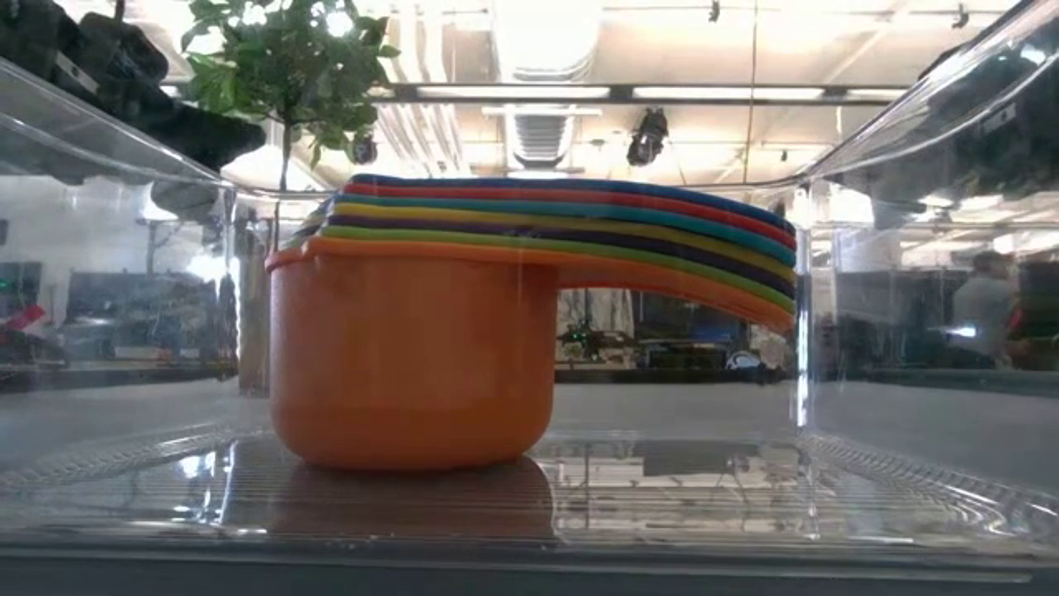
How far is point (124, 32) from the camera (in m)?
0.375
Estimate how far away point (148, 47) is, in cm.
40.0
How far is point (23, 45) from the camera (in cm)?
29.2
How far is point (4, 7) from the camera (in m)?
0.367
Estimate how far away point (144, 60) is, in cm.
40.1
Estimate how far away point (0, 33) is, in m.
0.364
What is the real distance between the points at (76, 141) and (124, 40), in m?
0.082
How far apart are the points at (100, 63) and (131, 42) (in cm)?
3.0
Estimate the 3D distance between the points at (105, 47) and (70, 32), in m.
0.058
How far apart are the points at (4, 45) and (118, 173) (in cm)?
10.8
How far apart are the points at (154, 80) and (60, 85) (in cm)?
10.7
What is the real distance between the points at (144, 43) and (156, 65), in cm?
1.9
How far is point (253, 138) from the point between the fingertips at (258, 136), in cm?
0.6
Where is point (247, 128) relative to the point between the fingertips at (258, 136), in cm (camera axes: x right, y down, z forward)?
-0.5, -0.4, -0.6
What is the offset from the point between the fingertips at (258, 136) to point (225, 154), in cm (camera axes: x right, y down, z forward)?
-2.2, 1.4, -0.4
